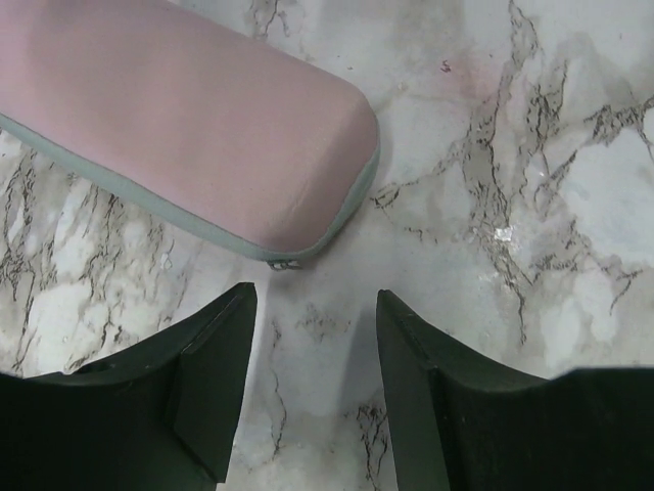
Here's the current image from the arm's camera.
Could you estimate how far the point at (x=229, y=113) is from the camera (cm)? 13.8cm
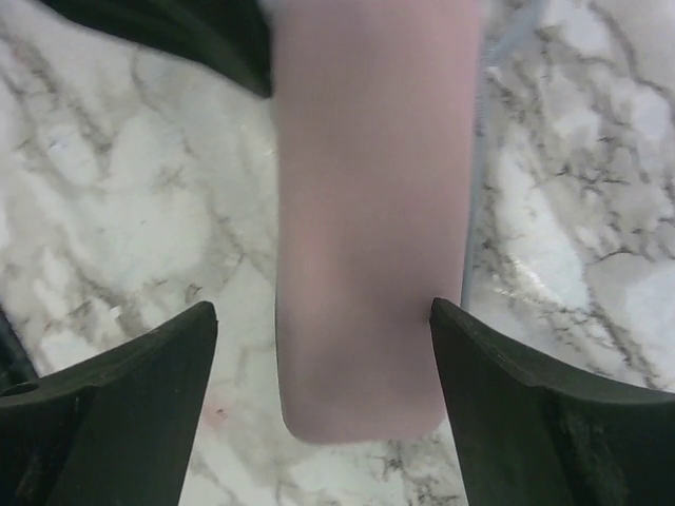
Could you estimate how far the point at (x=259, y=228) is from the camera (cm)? 20.4cm
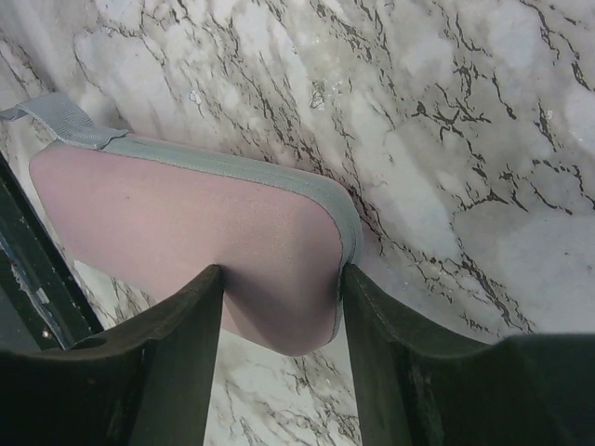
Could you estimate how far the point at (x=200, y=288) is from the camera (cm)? 11.6cm
